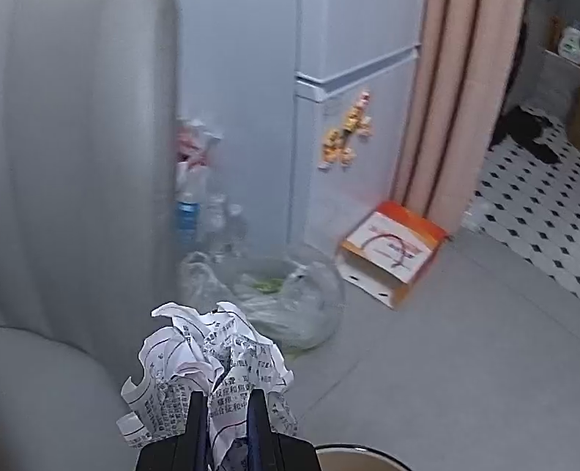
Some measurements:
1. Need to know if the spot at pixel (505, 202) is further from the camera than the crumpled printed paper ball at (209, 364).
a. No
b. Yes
b
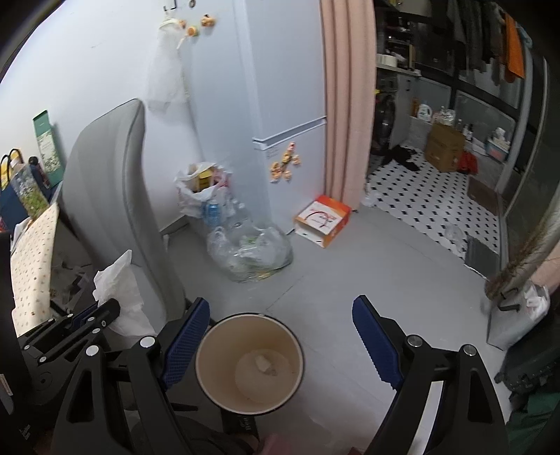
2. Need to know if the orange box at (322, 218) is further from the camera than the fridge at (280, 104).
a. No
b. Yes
b
